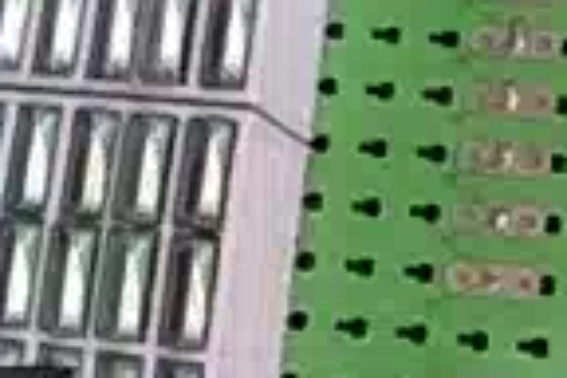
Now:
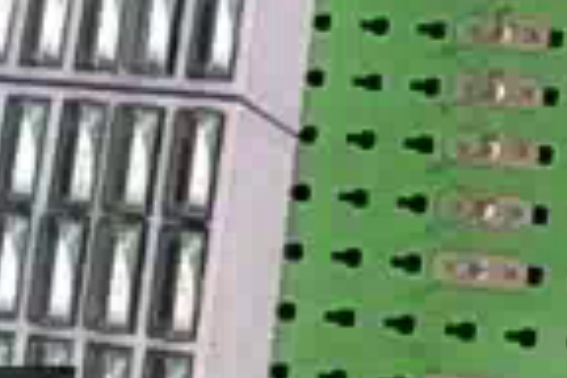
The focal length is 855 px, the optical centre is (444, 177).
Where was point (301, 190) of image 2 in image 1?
[313, 199]
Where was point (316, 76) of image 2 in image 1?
[329, 85]
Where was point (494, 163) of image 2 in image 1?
[507, 172]
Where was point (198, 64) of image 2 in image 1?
[212, 73]
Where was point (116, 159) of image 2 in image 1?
[127, 168]
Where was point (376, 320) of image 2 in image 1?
[388, 330]
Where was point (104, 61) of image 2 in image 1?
[117, 69]
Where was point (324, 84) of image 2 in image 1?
[337, 93]
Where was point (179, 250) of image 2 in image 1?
[190, 259]
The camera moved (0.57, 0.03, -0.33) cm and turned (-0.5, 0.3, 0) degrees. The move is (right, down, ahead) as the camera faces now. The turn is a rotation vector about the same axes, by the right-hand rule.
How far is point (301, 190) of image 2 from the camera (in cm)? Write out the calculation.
Same point in image 1: (313, 199)
Lens distortion: small
Without the rotation = (313, 199) rotated by (0.5, -0.3, 0) degrees = (308, 192)
Shift in x = 308 - 301 = 7 px, too small to triangulate
Estimated depth ≈ 73.3 cm
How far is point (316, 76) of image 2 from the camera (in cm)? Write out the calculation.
Same point in image 1: (329, 85)
Lens distortion: small
Without the rotation = (329, 85) rotated by (0.5, -0.3, 0) degrees = (324, 77)
Shift in x = 324 - 316 = 8 px, too small to triangulate
Estimated depth ≈ 73.8 cm
